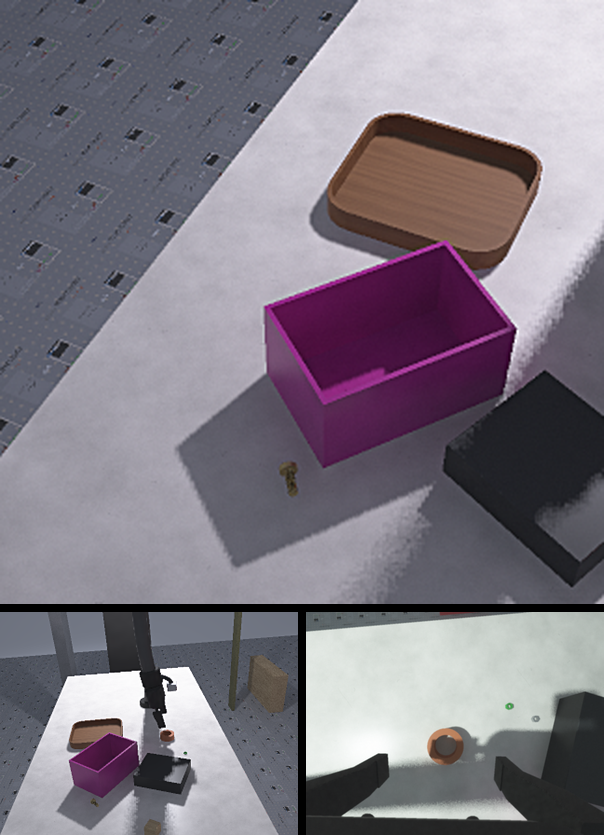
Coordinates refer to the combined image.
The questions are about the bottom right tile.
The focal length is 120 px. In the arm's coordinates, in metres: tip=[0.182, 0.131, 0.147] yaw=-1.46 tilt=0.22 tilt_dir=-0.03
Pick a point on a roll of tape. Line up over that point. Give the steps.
Roll of tape: at (442, 757)
Going straight down, the gripper lands at: (445, 752)
Error right in the picture ≈ -0.003 m
Error up in the picture ≈ -0.004 m
Picture right, in the arm's axes = (cos(yaw), sin(yaw)) = (cos(-1.46), sin(-1.46)) = (0.111, -0.994)
Picture up, in the arm's axes = (-sin(yaw), cos(yaw)) = (0.994, 0.111)
Move = error right × picture right + error up × picture up = -0.003 × (0.111, -0.994) + (-0.004) × (0.994, 0.111) = (-0.004, 0.003) m
Goal = tip + move = (0.182, 0.131) + (-0.004, 0.003) = (0.178, 0.134) m
Distance to move = √((-0.004)² + 0.003²) = 0.005 m
Lined up already (within 0.02 m)? 0.005 < 0.02, so yes
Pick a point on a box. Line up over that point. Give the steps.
Box: at (578, 747)
Going straight down, the gripper lands at: (445, 752)
Error right in the picture ≈ 0.170 m
Error up in the picture ≈ 0.017 m
Picture right, in the arm's axes = (cos(yaw), sin(yaw)) = (cos(-1.46), sin(-1.46)) = (0.111, -0.994)
Picture up, in the arm's axes = (-sin(yaw), cos(yaw)) = (0.994, 0.111)
Move = error right × picture right + error up × picture up = 0.170 × (0.111, -0.994) + 0.017 × (0.994, 0.111) = (0.036, -0.167) m
Goal = tip + move = (0.182, 0.131) + (0.036, -0.167) = (0.218, -0.036) m
Distance to move = √(0.036² + (-0.167)²) = 0.171 m
Lined up already (within 0.02 m)? 0.171 ≥ 0.02, so no
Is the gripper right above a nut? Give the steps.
Nut: at (509, 704)
Going straight down, the gripper lands at: (445, 752)
Error right in the picture ≈ 0.100 m
Error up in the picture ≈ 0.078 m
Picture right, in the arm's axes = (cos(yaw), sin(yaw)) = (cos(-1.46), sin(-1.46)) = (0.111, -0.994)
Picture up, in the arm's axes = (-sin(yaw), cos(yaw)) = (0.994, 0.111)
Move = error right × picture right + error up × picture up = 0.100 × (0.111, -0.994) + 0.078 × (0.994, 0.111) = (0.089, -0.091) m
Goal = tip + move = (0.182, 0.131) + (0.089, -0.091) = (0.271, 0.040) m
Distance to move = √(0.089² + (-0.091)²) = 0.127 m
Lined up (within 0.02 m)? 0.127 ≥ 0.02, so no
